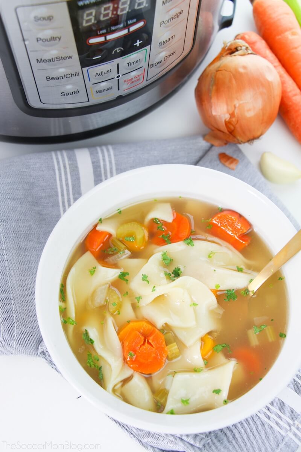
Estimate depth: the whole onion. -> 525 millimeters.
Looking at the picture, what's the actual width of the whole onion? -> 81 millimeters.
